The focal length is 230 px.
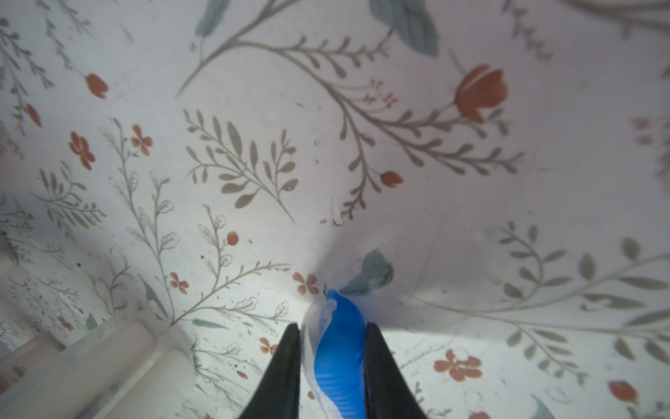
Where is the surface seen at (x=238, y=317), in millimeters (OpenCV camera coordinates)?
(-52, 58, 130)

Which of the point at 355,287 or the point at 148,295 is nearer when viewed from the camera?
the point at 355,287

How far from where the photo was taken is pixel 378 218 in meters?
0.08

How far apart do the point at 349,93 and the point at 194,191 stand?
3.15 inches

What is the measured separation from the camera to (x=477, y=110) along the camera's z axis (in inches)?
2.43

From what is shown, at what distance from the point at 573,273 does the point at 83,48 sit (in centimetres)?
19.1

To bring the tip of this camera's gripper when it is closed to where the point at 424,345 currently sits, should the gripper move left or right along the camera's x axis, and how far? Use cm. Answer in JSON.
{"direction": "right", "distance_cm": 3.7}

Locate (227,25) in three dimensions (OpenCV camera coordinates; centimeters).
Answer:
(-3.3, -5.3, 7.4)

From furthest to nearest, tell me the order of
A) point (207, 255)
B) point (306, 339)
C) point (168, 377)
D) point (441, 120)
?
point (168, 377)
point (207, 255)
point (306, 339)
point (441, 120)

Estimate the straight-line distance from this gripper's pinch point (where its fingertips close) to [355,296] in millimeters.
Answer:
17

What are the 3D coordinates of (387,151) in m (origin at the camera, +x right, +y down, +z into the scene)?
(0.017, -0.016, 0.073)

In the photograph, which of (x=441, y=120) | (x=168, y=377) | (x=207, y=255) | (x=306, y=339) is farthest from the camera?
(x=168, y=377)

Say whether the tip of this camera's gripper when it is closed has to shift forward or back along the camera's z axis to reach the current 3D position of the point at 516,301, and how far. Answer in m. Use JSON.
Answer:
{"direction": "back", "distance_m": 0.018}

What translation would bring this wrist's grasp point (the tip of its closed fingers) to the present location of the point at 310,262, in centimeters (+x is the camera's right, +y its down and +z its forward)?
(-1.0, -2.8, 0.4)

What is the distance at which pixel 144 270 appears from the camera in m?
0.14

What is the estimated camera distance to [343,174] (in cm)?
8.0

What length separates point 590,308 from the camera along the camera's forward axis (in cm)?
7.1

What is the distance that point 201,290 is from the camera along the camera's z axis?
5.16 inches

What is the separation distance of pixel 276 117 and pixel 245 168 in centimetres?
2.4

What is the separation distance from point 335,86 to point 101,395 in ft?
0.67

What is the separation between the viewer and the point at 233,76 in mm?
80

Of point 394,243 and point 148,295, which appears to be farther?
point 148,295

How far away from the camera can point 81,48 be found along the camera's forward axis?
0.10 meters

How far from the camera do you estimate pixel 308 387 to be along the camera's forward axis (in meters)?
0.13

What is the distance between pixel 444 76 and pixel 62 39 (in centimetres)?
14.9

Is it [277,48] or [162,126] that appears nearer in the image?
[277,48]

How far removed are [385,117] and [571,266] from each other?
68 mm
